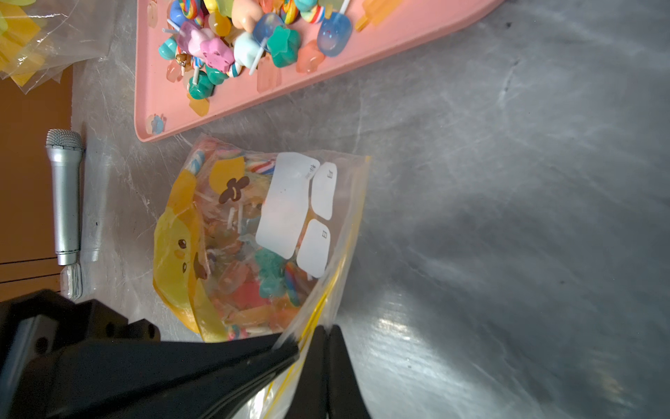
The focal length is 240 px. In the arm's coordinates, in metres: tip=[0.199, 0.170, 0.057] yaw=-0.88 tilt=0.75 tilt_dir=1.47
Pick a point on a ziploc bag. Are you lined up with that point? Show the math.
Ziploc bag: at (257, 232)
Where the gripper would land if it went straight down: (374, 302)
Gap right in the image ~ -0.072 m
Gap up in the image ~ 0.035 m
Image right, in the arm's axes = (cos(yaw), sin(yaw)) = (cos(-0.88), sin(-0.88)) = (0.637, -0.771)
Image up, in the arm's axes = (-sin(yaw), cos(yaw)) = (0.771, 0.637)
Move = gap right * image right + gap up * image up = -0.072 * (0.637, -0.771) + 0.035 * (0.771, 0.637) = (-0.019, 0.078) m
Goal = tip + move = (0.199, 0.170) + (-0.019, 0.078) = (0.180, 0.248) m
Length of the move = sqrt((-0.019)**2 + 0.078**2) = 0.080 m
Lined up (within 0.02 m)? 0.080 >= 0.02, so no
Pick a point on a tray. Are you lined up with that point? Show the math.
Tray: at (422, 21)
Where the gripper would land if it went straight down: (374, 302)
Gap right in the image ~ 0.028 m
Gap up in the image ~ 0.140 m
Image right, in the arm's axes = (cos(yaw), sin(yaw)) = (cos(-0.88), sin(-0.88)) = (0.637, -0.771)
Image up, in the arm's axes = (-sin(yaw), cos(yaw)) = (0.771, 0.637)
Move = gap right * image right + gap up * image up = 0.028 * (0.637, -0.771) + 0.140 * (0.771, 0.637) = (0.126, 0.068) m
Goal = tip + move = (0.199, 0.170) + (0.126, 0.068) = (0.325, 0.238) m
Length of the move = sqrt(0.126**2 + 0.068**2) = 0.143 m
Lined up (within 0.02 m)? 0.143 >= 0.02, so no
